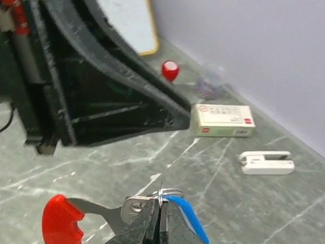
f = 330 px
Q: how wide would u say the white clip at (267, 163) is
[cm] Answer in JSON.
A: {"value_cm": 4.4}
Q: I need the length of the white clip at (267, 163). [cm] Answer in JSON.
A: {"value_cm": 10.4}
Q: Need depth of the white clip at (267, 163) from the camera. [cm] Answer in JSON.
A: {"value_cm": 61.1}
